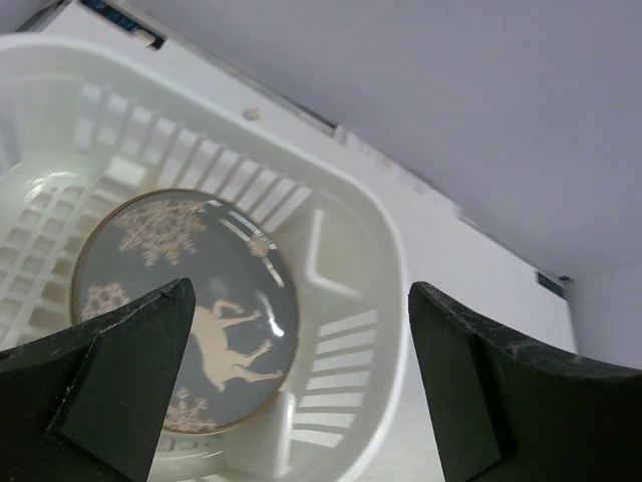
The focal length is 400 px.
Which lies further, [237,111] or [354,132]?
[354,132]

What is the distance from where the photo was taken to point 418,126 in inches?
27.10

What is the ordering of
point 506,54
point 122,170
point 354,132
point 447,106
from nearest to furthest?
point 122,170 < point 506,54 < point 447,106 < point 354,132

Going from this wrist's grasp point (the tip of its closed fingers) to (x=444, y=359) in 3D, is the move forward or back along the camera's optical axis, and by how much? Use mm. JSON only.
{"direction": "back", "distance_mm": 42}

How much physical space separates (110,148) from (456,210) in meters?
0.66

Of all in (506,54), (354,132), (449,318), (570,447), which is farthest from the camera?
(354,132)

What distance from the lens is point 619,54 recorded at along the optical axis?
526 millimetres

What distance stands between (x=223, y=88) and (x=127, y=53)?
0.440 feet

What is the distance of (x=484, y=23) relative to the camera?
52.4 cm

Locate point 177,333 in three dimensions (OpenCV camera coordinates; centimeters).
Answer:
(-4.7, 3.0, 13.4)

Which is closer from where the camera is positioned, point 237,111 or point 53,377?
point 53,377

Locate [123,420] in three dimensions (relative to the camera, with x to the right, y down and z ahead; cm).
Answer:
(-4.8, 4.4, 9.8)

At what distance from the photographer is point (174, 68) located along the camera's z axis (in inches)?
21.92

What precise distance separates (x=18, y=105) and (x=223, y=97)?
30.9 cm

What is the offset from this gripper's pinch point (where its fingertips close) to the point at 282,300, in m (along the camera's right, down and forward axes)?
(-0.027, 0.041, 0.258)

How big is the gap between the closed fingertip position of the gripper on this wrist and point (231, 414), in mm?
229

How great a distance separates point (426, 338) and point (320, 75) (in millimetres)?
598

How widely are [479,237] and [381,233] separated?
475mm

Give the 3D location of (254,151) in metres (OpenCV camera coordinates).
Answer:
(-0.058, -0.092, 0.388)

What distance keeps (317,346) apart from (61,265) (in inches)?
11.22

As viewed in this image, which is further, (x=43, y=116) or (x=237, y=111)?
(x=237, y=111)

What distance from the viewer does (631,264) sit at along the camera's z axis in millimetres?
886

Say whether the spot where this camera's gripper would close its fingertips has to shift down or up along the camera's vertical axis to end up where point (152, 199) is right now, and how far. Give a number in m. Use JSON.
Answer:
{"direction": "up", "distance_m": 0.057}

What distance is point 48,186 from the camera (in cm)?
39.8

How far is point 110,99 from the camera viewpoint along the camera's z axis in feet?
1.13

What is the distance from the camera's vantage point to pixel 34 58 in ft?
0.95

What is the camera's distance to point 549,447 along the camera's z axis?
0.06 meters
